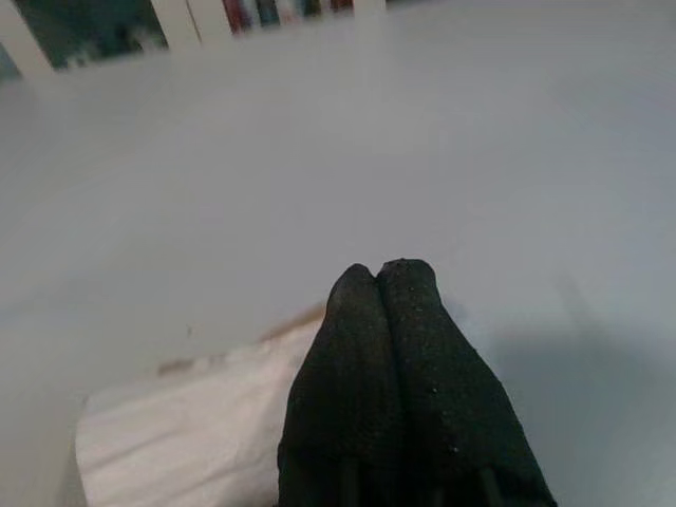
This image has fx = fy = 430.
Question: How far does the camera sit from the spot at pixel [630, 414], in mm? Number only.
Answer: 96

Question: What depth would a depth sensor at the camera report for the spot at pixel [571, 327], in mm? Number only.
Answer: 115

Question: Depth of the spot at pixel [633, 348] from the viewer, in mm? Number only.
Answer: 107

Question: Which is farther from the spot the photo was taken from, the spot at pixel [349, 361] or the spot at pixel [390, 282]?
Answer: spot at pixel [390, 282]

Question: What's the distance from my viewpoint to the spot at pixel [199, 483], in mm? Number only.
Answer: 101

